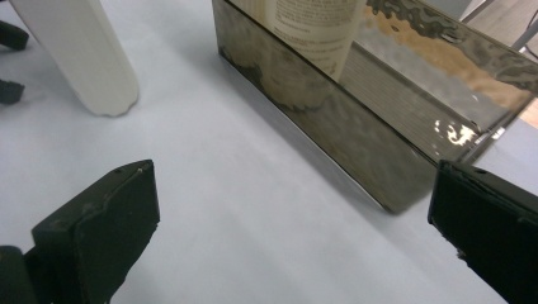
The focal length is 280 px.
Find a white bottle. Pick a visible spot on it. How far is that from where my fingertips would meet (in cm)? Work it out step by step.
Where the fingertips would meet: at (290, 172), depth: about 11.2 cm
White bottle: at (67, 23), depth: about 18.8 cm
Forward = object depth - fingertip depth = 18.8 - 11.2 = 7.6 cm
Right of the fingertips: about -14.7 cm
Down from the fingertips: about -9.7 cm
Straight-line distance = sqrt(forward^2 + right^2 + down^2) = sqrt(7.6^2 + (-14.7)^2 + (-9.7)^2) = 19.2 cm
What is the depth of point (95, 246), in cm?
5.9
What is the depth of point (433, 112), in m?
0.286
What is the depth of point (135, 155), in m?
0.242
